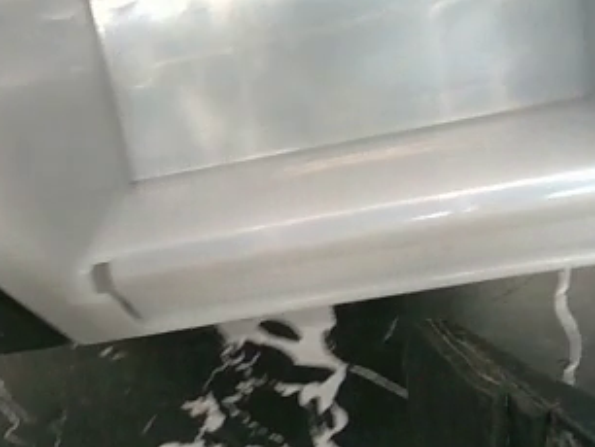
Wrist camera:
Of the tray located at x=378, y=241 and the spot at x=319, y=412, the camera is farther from the spot at x=319, y=412.
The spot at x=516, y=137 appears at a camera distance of 0.15 meters.
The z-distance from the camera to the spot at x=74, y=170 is 0.13 meters.
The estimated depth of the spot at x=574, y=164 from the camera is 0.13 meters.
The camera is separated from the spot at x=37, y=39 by 0.12 meters.
